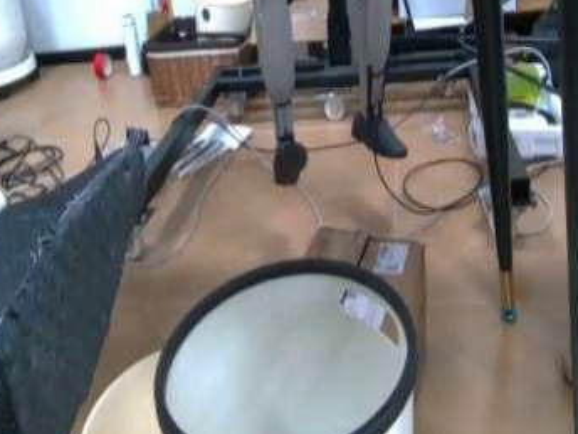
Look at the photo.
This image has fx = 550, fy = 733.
Which one is less deep in the scene, point <343, 95> or point <299, 406>? Tell me briefly.
Answer:
Point <299, 406>, by the look of it.
Is the camera more than 1 metre away from point <32, 116>?
Answer:
Yes.
Give the depth of point <182, 399> relative to the camera. Tell me briefly.
Answer:
Estimated at 0.50 metres.
Please report the distance between the lens and point <173, 78>. Tell me briefly.
Answer:
It's roughly 2.24 metres from the lens.
